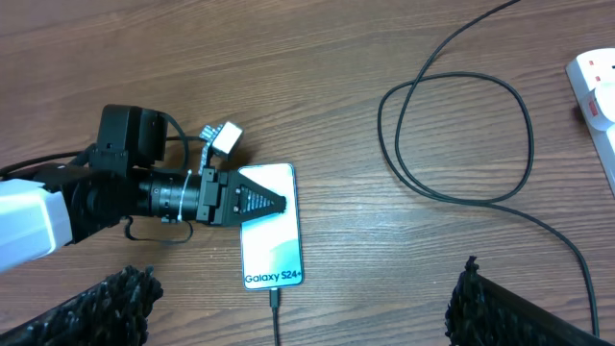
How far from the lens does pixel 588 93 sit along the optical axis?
359 millimetres

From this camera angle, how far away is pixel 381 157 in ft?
1.384

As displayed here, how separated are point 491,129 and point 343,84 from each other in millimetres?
209

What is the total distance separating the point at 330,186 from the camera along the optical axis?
0.425 meters

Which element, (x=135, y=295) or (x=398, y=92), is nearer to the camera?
(x=135, y=295)

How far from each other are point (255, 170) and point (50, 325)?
37.6 cm

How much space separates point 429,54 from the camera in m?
0.448

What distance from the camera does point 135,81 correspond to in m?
0.544

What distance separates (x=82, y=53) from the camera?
58.9 cm

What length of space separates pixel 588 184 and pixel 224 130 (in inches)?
17.43

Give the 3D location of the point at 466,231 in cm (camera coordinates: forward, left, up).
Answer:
(37.9, -19.7, -7.3)

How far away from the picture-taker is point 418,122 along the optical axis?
0.425 metres

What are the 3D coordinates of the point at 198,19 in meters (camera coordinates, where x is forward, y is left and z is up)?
(0.553, 0.189, 0.271)

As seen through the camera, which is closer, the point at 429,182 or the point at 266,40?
the point at 429,182

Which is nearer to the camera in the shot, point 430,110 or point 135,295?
point 135,295

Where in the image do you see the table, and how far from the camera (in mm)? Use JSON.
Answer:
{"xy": [565, 144], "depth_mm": 381}

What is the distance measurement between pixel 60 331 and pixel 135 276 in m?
0.026

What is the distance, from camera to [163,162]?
1.600 feet
